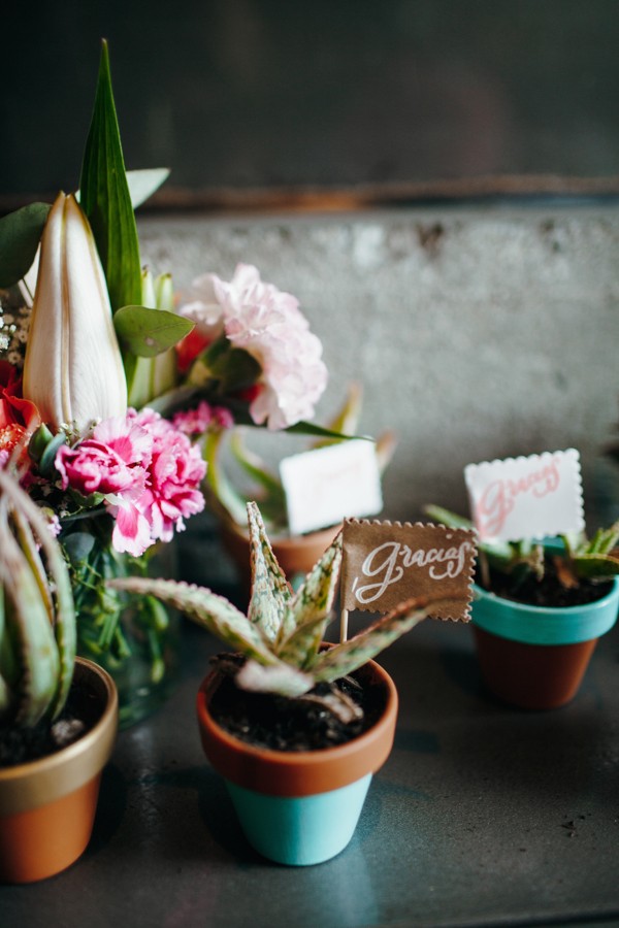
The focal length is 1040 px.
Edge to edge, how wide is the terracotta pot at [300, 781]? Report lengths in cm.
It's about 7.9 cm across.
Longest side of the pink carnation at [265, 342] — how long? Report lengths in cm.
7.3 cm, roughly.
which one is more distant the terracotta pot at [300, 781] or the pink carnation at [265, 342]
The pink carnation is the more distant one.
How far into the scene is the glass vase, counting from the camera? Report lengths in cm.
The depth is 48.2 cm.
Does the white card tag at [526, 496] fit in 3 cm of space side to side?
No.
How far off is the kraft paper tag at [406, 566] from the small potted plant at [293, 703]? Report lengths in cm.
Around 7.0 cm, point to point.
